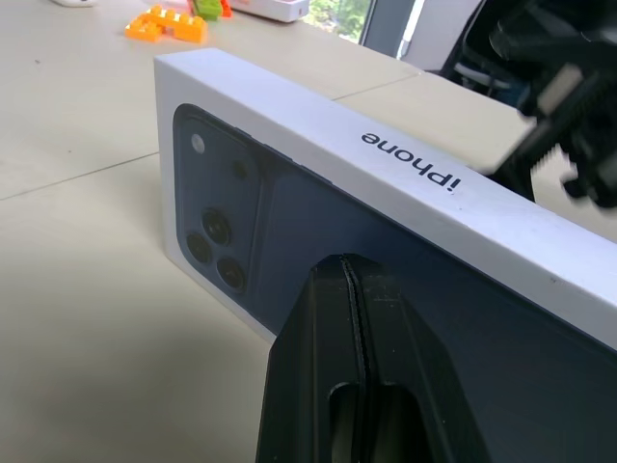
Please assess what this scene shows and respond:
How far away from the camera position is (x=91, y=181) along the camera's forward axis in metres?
0.196

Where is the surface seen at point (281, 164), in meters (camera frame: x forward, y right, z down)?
(0.108, -0.008, -0.021)

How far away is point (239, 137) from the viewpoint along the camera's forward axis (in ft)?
0.372

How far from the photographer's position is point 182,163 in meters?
0.134

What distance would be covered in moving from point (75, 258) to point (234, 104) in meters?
0.101

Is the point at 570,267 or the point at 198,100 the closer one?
the point at 570,267

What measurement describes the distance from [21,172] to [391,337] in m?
0.210

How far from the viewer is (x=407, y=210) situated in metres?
0.092

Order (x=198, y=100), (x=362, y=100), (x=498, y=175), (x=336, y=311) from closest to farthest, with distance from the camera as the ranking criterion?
1. (x=336, y=311)
2. (x=198, y=100)
3. (x=498, y=175)
4. (x=362, y=100)

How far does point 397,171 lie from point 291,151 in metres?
0.029

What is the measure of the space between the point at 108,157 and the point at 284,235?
152 millimetres

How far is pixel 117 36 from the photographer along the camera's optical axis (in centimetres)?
37.0

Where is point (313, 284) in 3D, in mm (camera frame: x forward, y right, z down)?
(76, 1, 9)

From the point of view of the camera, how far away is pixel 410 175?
0.096 meters

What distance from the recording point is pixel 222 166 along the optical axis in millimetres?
123

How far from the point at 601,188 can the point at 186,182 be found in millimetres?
164

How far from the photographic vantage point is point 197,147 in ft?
0.414

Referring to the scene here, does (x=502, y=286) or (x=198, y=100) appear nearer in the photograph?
(x=502, y=286)

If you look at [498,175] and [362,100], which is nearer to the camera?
[498,175]

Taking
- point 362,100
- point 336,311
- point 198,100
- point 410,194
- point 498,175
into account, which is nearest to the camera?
point 336,311

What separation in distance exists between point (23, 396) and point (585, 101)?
0.214 meters

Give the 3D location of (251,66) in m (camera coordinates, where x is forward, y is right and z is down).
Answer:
(0.127, -0.020, -0.058)

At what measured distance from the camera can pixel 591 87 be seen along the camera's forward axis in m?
0.133
